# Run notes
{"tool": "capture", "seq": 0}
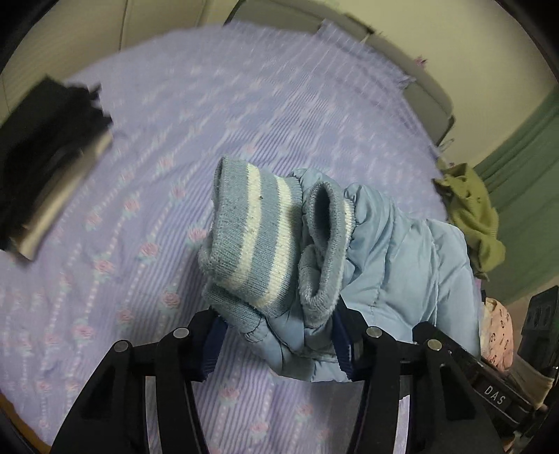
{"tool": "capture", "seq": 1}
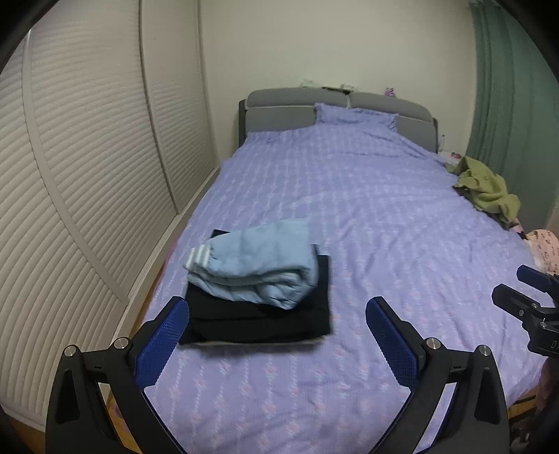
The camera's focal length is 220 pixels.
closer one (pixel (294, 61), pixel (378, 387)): pixel (378, 387)
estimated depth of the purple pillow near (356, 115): 147.3 cm
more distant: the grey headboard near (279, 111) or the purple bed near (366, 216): the grey headboard
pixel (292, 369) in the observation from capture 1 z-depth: 39.7 cm
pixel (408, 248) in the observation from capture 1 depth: 60.3 cm
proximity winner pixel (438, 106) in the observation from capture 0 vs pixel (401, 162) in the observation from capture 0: pixel (401, 162) in the observation from capture 0
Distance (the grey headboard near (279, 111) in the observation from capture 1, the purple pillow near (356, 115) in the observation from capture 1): 64.5 cm
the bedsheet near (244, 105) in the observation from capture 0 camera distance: 39.7 cm
